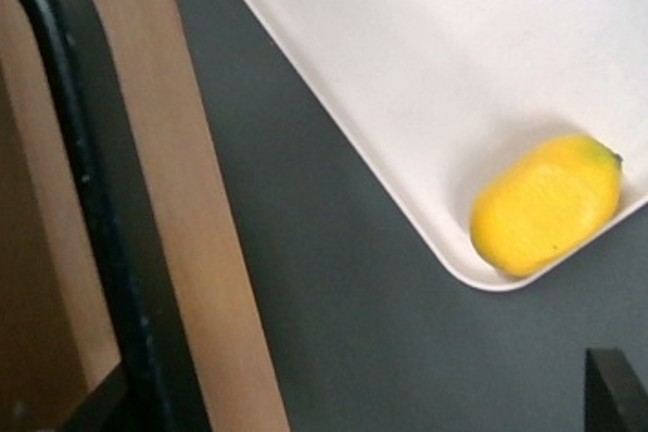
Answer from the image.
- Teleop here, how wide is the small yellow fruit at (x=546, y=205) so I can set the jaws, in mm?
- 48mm
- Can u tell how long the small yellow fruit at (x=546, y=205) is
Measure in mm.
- 81mm
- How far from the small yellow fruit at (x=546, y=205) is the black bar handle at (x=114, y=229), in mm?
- 239mm
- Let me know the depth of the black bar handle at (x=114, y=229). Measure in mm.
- 117mm
